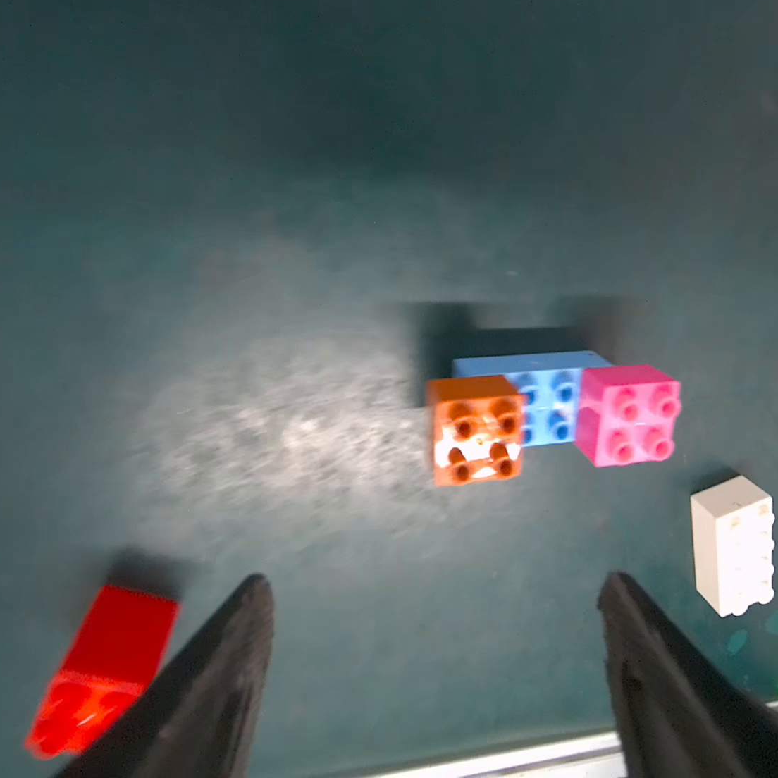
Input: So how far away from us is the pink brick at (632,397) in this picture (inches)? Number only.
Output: 6.8
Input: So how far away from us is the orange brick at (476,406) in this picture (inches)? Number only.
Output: 6.5
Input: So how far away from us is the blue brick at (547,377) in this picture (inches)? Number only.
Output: 7.3
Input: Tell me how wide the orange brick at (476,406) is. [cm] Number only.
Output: 3.2
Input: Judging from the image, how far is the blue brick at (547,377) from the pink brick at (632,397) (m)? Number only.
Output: 0.031
